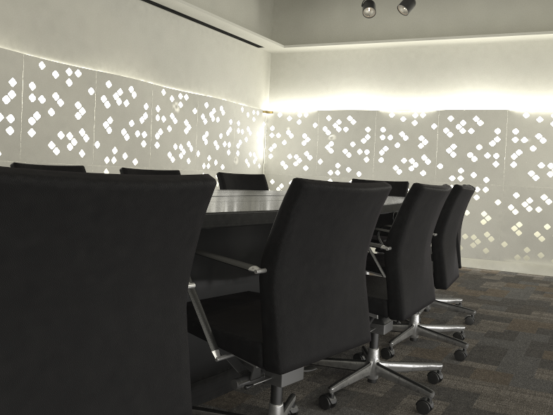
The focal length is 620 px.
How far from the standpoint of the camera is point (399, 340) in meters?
2.70

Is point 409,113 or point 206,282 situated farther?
point 409,113

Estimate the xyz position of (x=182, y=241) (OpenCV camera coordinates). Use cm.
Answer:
(-16, 6, 111)

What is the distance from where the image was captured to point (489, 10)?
5.48 metres

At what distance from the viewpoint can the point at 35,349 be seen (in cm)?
94

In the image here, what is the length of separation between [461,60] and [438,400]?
13.5 feet

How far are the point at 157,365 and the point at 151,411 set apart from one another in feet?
0.26

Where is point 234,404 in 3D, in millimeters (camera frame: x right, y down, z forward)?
(-138, 646, 2067)

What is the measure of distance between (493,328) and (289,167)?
11.0ft

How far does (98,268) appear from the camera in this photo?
0.98 metres

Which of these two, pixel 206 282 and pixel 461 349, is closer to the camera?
pixel 206 282

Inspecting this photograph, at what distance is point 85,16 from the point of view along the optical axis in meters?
4.29

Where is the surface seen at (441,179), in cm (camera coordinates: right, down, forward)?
(149, -25, 558)

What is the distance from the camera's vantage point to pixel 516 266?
5.43 metres

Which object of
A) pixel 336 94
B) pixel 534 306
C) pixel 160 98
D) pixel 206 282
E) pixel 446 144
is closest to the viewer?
pixel 206 282

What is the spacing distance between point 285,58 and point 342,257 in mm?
5169

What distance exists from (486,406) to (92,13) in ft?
11.8

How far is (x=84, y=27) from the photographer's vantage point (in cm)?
428

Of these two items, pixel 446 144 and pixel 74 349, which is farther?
pixel 446 144

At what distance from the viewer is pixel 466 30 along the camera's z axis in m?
5.57

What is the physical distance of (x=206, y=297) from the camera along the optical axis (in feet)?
6.73

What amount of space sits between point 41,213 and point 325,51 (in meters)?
5.64

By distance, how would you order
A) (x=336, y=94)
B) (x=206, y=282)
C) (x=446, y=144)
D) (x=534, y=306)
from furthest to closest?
(x=336, y=94), (x=446, y=144), (x=534, y=306), (x=206, y=282)
